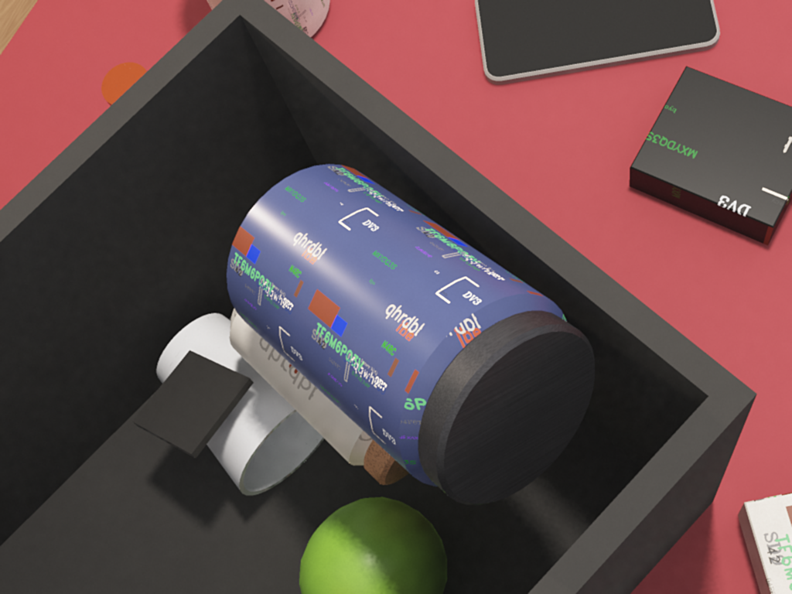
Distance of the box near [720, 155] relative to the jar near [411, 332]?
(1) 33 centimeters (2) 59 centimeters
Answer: 1
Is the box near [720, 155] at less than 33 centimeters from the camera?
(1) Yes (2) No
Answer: 2
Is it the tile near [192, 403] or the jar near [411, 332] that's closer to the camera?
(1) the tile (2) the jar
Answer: 2
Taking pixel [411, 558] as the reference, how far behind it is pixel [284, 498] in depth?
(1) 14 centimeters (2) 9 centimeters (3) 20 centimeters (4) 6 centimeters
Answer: 2
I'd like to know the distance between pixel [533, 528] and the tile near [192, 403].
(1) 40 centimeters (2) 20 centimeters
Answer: 2
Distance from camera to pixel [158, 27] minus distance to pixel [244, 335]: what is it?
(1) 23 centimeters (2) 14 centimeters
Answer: 1
